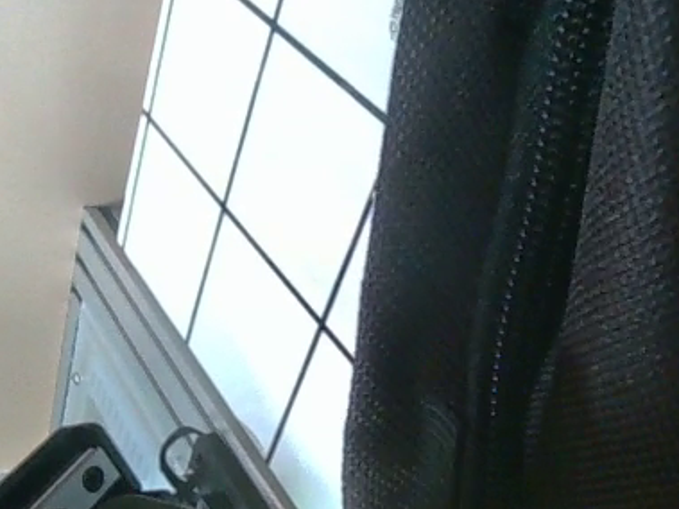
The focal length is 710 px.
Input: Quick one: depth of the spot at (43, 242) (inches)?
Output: About 22 in.
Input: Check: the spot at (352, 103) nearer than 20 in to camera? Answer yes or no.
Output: Yes.
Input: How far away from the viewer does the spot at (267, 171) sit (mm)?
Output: About 360 mm.
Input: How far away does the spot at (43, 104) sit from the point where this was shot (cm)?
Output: About 48 cm.
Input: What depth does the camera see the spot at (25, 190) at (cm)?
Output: About 52 cm.
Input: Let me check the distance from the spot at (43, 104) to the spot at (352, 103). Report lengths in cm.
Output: About 26 cm.
